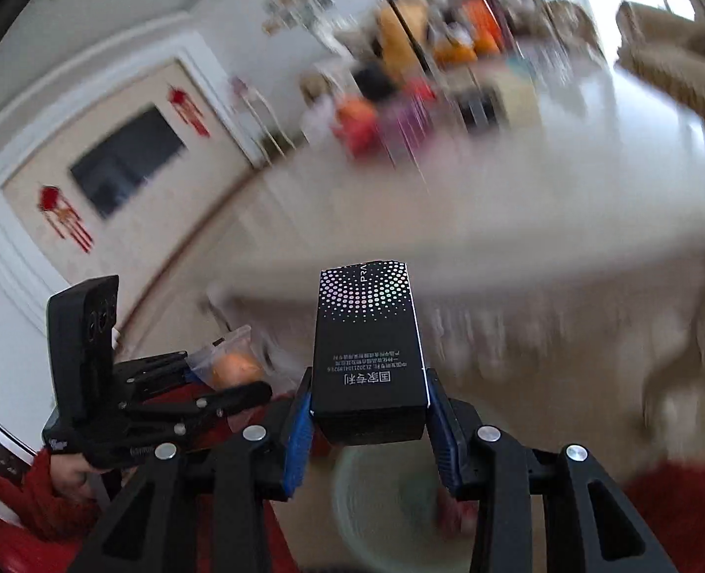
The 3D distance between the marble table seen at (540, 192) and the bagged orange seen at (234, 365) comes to 0.263m.
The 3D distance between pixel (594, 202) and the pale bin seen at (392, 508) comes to 0.505m.
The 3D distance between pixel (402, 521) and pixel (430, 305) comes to 0.416m.
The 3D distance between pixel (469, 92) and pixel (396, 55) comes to 0.611m.
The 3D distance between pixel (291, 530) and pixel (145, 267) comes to 2.898m.
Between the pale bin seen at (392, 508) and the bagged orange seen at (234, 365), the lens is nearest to the bagged orange.
